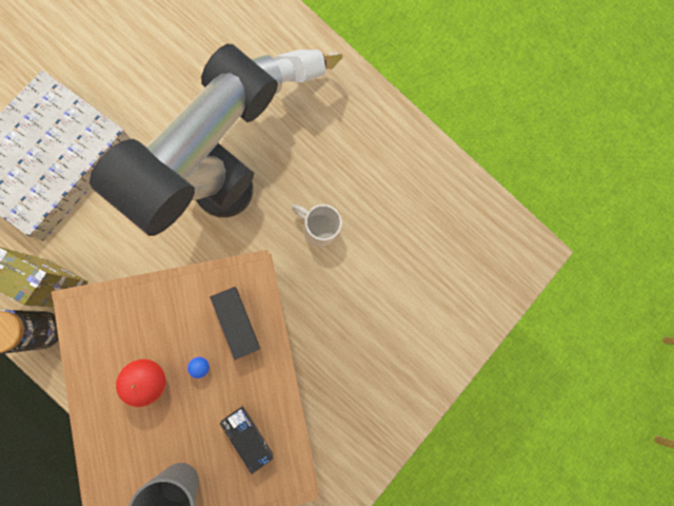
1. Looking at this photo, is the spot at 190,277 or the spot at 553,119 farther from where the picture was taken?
spot at 553,119
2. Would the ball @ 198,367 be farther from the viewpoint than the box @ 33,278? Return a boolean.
false
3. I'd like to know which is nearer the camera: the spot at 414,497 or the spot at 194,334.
spot at 194,334
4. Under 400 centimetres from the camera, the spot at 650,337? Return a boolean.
true
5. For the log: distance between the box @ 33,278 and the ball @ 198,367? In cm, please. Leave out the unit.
34.4
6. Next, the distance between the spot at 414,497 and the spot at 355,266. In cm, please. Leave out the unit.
106.5
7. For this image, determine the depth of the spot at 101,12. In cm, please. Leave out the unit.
100.4
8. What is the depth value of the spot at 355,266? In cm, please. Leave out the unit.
99.3
